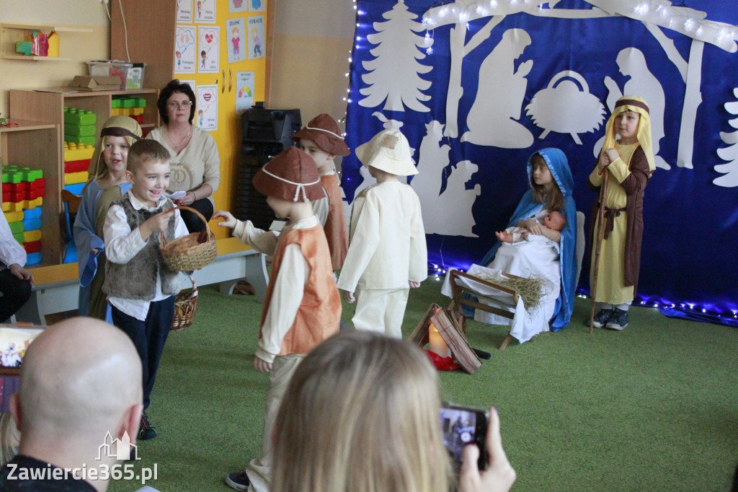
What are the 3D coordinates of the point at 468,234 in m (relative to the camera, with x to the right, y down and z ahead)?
(0.87, -0.10, 6.06)

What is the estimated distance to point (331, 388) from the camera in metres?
1.02

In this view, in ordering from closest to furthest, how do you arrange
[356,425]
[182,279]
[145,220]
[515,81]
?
[356,425], [145,220], [182,279], [515,81]

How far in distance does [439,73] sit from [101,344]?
5073mm

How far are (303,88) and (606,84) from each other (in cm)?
282

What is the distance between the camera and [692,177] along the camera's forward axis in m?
5.20

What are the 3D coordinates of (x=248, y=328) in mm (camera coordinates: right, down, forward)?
(-795, 544, 4605)

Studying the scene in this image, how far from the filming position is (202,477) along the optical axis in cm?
287

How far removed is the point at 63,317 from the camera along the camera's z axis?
13.8 ft

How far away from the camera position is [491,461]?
45.4 inches

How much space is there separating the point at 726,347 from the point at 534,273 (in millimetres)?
1369

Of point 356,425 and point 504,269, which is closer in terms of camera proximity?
point 356,425

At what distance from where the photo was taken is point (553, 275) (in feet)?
16.4

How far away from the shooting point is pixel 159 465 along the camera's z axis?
2938 millimetres

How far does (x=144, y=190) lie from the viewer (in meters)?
2.84

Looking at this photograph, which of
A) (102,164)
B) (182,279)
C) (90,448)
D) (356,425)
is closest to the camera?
(356,425)

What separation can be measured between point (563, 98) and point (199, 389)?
359 cm

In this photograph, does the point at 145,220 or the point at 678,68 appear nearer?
the point at 145,220

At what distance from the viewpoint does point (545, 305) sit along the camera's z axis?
15.8 feet

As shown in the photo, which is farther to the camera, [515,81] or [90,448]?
[515,81]

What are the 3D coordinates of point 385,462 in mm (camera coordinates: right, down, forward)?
(24, 310, 1003)

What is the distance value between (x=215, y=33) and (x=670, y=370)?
455 centimetres

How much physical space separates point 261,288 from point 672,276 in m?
3.12
